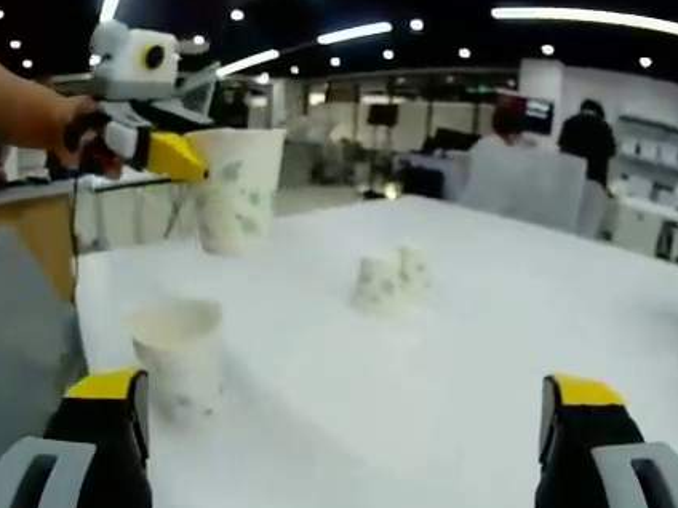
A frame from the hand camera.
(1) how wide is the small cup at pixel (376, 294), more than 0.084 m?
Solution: No
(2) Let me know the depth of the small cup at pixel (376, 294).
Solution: The small cup at pixel (376, 294) has a depth from the camera of 0.439 m.
